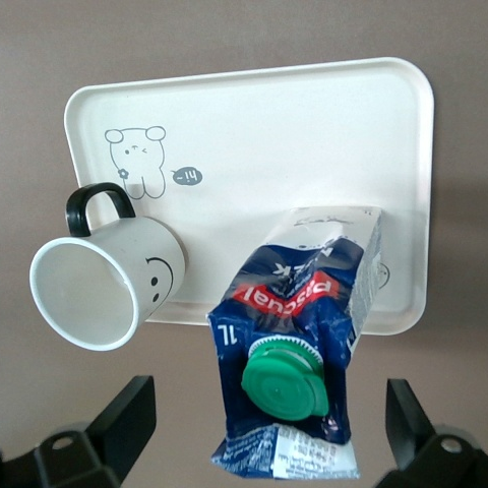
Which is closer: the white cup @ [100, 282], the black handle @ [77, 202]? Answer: the black handle
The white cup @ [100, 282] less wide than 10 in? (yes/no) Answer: yes
